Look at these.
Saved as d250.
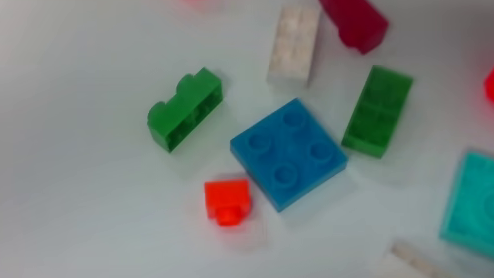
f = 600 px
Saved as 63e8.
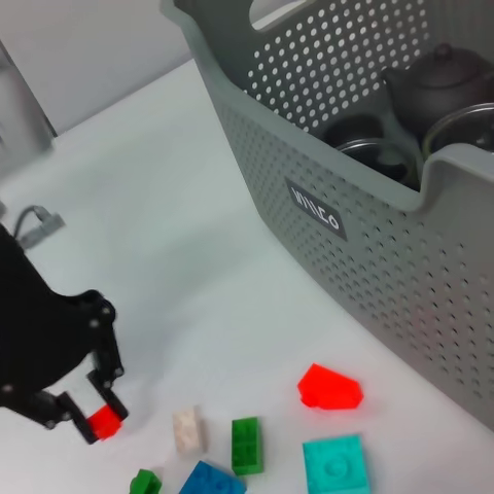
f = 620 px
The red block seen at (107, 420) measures 1.8cm across.
